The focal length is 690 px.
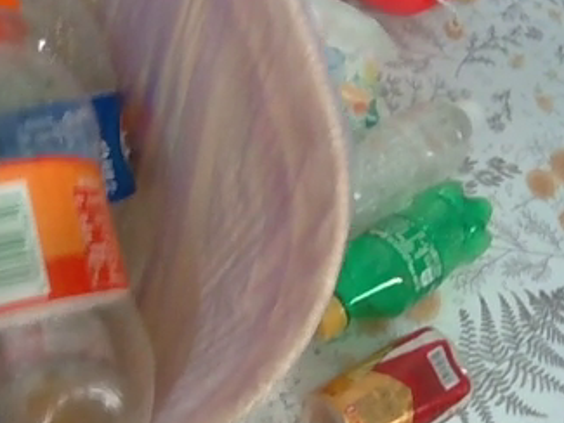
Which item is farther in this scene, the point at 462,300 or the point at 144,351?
the point at 462,300

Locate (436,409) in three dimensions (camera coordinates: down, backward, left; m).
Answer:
(0.121, -0.414, -0.093)

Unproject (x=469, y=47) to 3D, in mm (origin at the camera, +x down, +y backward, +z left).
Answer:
(-149, -645, -170)

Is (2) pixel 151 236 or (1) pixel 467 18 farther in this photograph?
(1) pixel 467 18

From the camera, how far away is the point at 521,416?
19.57 inches

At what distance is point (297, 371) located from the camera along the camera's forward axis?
1.494ft

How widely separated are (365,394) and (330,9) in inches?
10.05

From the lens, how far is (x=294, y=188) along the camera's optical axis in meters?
0.176

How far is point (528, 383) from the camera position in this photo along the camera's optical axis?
20.15 inches

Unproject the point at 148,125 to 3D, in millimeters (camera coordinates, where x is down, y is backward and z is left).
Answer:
(-32, -257, 50)

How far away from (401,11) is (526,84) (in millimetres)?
146

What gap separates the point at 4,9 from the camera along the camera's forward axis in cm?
21.3

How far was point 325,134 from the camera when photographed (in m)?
0.166

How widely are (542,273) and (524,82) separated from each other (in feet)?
0.626

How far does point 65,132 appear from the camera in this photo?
0.668 feet

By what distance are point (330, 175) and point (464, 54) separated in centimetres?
51.9

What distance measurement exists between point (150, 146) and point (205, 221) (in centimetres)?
5.2

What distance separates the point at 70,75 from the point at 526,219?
0.452 meters

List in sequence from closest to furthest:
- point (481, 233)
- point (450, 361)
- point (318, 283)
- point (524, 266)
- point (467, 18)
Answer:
point (318, 283) < point (450, 361) < point (481, 233) < point (524, 266) < point (467, 18)

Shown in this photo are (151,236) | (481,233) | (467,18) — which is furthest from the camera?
(467,18)

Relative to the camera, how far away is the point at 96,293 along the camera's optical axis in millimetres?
190

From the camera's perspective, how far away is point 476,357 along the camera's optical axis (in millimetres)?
506

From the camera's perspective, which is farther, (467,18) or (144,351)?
(467,18)
